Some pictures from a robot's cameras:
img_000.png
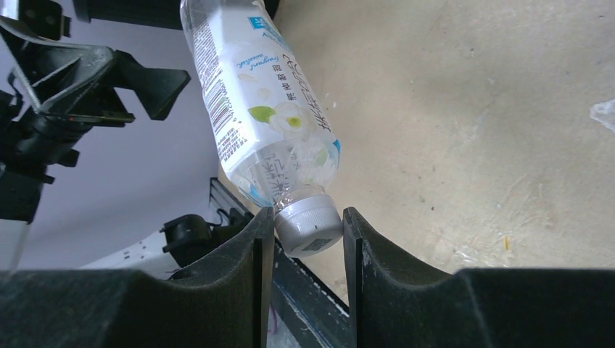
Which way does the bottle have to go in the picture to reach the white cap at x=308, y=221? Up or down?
down
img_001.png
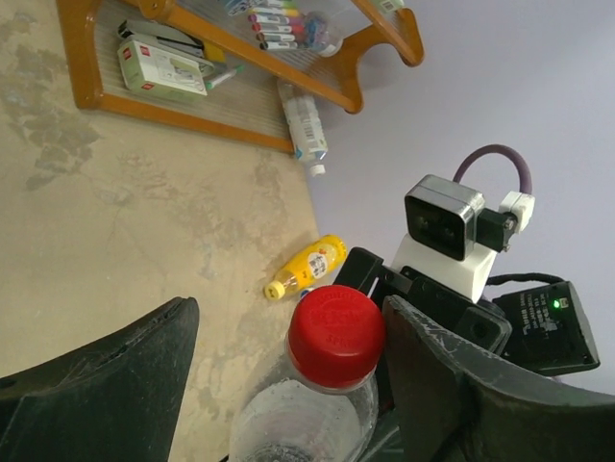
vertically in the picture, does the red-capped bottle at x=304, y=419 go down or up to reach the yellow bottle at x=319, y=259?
up
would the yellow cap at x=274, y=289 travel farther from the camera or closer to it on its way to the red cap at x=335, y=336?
closer
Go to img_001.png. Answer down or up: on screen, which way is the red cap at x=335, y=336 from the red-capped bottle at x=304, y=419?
up
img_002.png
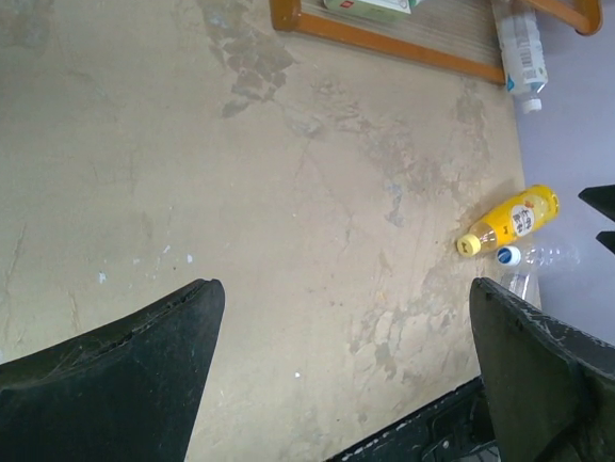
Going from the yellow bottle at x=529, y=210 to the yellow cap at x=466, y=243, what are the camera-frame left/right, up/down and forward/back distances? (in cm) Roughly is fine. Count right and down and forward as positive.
-11, 5, -5
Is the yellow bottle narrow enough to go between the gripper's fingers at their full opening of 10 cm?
Yes
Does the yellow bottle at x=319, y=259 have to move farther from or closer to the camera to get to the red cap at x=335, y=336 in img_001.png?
closer
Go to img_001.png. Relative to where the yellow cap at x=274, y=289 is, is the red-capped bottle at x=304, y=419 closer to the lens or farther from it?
closer
